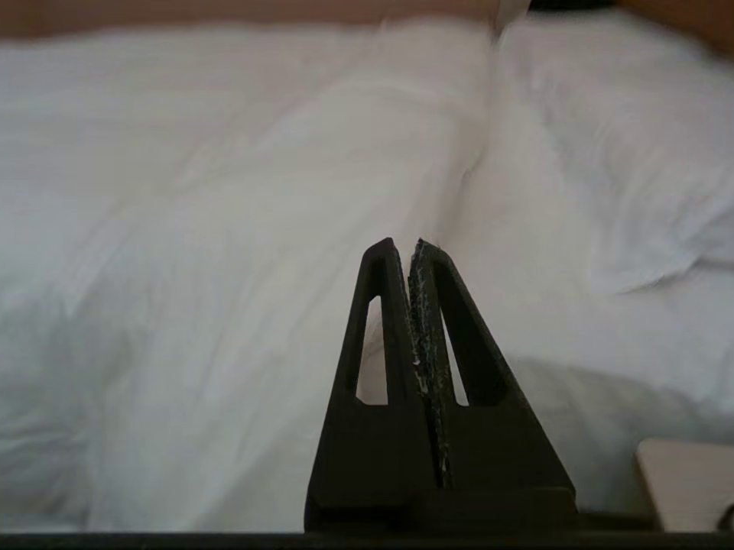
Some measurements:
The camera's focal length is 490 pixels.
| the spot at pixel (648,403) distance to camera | 0.50m |
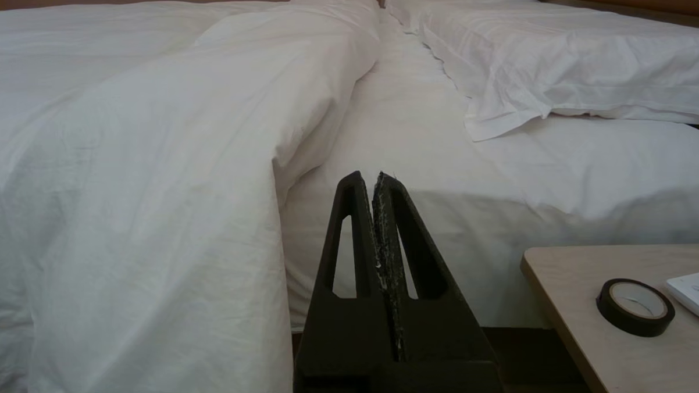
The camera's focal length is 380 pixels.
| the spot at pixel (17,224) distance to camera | 0.46m |
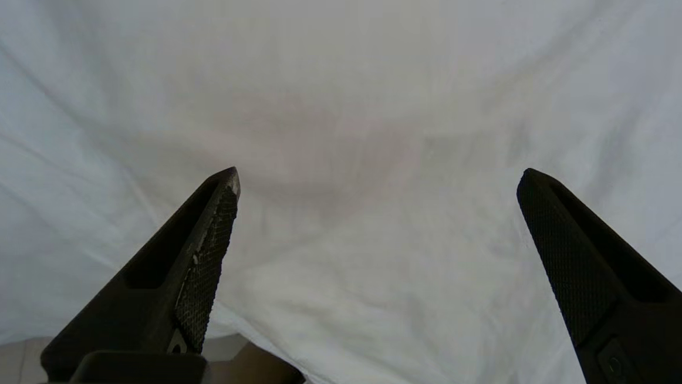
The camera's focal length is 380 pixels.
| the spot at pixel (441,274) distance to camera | 0.30m |
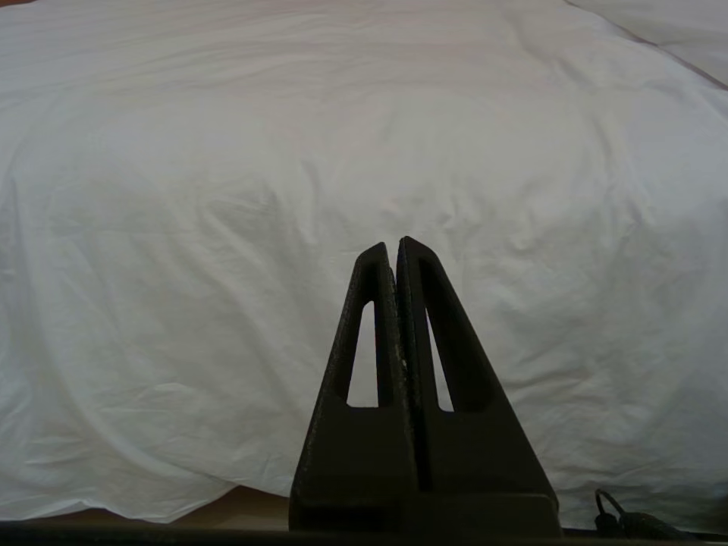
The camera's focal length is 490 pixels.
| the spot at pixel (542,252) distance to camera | 0.46m |
